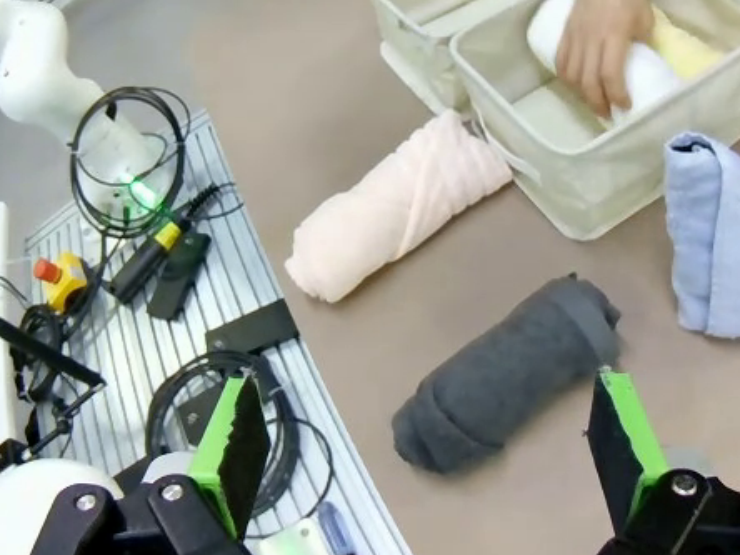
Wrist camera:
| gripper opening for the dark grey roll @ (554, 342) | 77 millimetres |
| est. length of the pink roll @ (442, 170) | 240 millimetres |
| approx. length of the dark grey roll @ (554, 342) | 211 millimetres |
